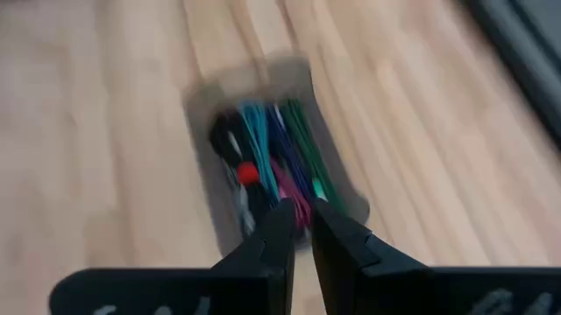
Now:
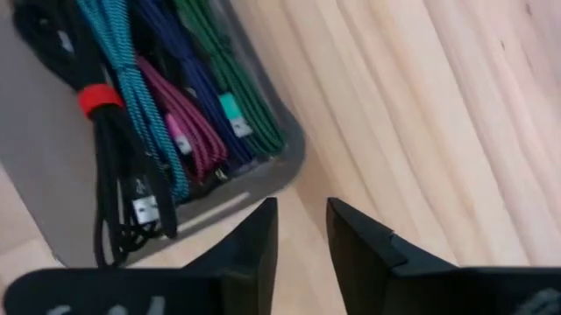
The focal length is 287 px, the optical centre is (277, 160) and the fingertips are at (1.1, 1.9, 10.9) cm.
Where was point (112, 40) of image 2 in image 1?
[258, 144]
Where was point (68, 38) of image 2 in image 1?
[236, 142]
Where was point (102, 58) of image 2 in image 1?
[252, 156]
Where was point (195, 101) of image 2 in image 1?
[295, 180]
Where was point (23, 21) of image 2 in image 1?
[215, 135]
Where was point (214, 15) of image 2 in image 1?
[313, 135]
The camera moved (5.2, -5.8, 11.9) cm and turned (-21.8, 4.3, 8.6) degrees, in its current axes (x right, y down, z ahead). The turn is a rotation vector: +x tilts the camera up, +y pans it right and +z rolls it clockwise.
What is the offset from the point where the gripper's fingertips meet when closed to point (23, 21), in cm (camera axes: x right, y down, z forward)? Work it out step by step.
In image 1: (215, 135)
Lens distortion: small
With the camera's turn undone = (215, 135) rotated by (21.8, -4.3, -8.6) degrees = (171, 27)
Parallax in x = 171 - 23 = 148 px
Pixels from centre = 171 - 277 = -106 px
Depth = (focal length · move right - pixels from centre · move ahead) / parallax = (287 · 5.2 - (-106) · 11.9) / 148 = (1492.4 - (-1261.4)) / 148 = 2753.8 / 148 = 18.6 cm
Right of the camera ≈ -16.6 cm
Down from the camera ≈ -9.1 cm
Offset = (right, down, depth) - fingertips = (-16.6, -9.1, 18.6) - (1.1, 1.9, 10.9) = (-17.7, -11.0, 7.7) cm
Would closing now pinch that exact spot? no
